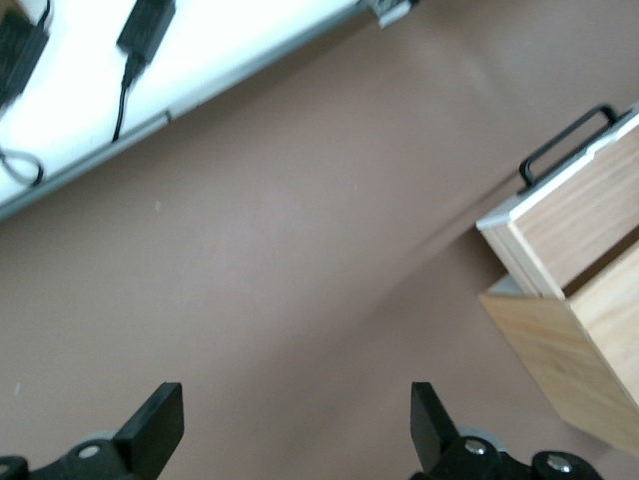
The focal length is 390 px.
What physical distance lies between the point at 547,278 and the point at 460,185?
8.90 inches

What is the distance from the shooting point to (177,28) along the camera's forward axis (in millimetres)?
518

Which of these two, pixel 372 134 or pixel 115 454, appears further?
pixel 372 134

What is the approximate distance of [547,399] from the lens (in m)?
0.63

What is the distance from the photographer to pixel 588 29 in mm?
691

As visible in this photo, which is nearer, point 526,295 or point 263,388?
point 526,295

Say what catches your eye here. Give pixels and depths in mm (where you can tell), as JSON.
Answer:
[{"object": "drawer", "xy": [573, 210], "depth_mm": 547}, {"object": "handle", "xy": [564, 150]}]

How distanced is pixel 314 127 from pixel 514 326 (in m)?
0.43

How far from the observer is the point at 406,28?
64.4cm

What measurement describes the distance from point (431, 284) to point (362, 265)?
0.12 meters

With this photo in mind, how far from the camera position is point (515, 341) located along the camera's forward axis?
610 mm

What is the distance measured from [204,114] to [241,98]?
6.2 centimetres

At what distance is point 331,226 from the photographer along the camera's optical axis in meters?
0.61

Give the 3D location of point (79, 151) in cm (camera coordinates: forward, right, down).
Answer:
(50.2, -31.8, -12.1)

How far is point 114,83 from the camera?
19.86 inches

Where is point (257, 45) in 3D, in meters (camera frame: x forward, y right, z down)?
(0.548, -0.093, -0.283)

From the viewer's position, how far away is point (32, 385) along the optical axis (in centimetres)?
53.5

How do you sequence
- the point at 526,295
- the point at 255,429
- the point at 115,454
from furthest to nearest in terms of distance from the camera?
the point at 255,429
the point at 526,295
the point at 115,454
